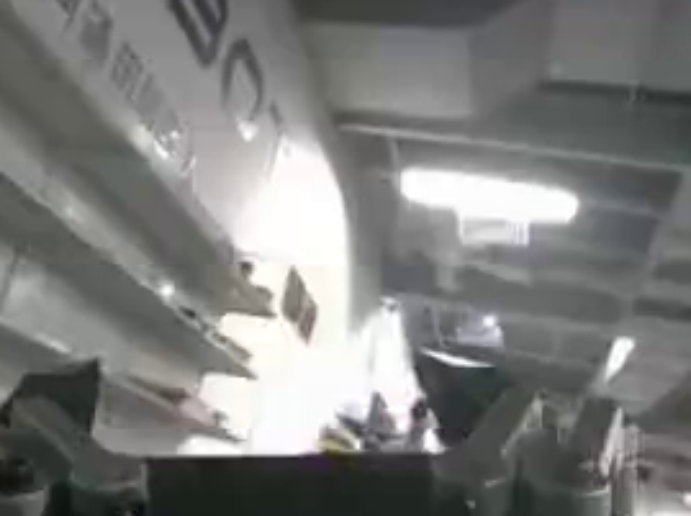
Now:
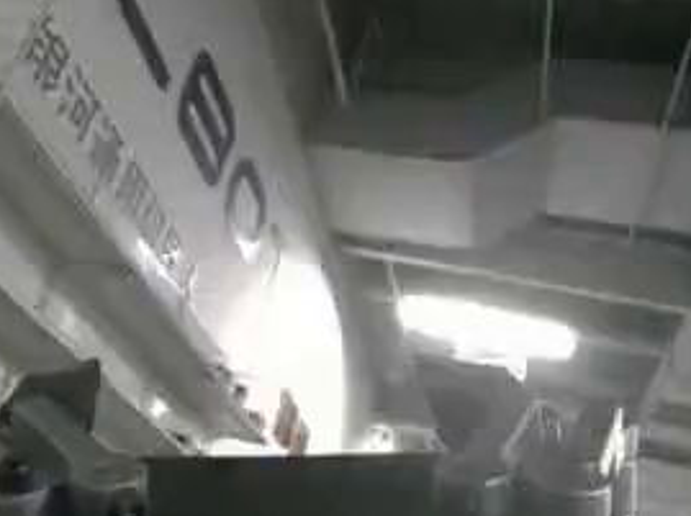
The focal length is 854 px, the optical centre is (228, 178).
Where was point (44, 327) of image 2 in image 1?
[48, 209]
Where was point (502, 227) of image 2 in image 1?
[502, 95]
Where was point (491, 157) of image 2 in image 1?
[489, 24]
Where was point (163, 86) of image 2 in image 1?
out of view
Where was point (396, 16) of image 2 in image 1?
out of view
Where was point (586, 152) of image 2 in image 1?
[586, 14]
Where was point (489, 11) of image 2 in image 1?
out of view
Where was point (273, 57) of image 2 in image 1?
out of view
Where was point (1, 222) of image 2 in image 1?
out of view
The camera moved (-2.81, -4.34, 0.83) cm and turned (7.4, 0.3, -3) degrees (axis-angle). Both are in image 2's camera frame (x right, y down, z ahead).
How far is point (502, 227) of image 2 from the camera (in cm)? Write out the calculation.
Same point in image 1: (502, 95)
Lens distortion: small
With the camera's turn undone = (502, 95) rotated by (-7.4, -0.3, 3) degrees = (497, 220)
Shift in y = 220 − 227 = -7 px, too small to triangulate
Depth ≈ 546.2 cm
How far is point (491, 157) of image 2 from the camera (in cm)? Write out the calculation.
Same point in image 1: (489, 24)
Lens distortion: small
With the camera's turn undone = (489, 24) rotated by (-7.4, -0.3, 3) degrees = (485, 149)
Shift in y = 149 − 157 = -8 px, too small to triangulate
Depth ≈ 478.2 cm
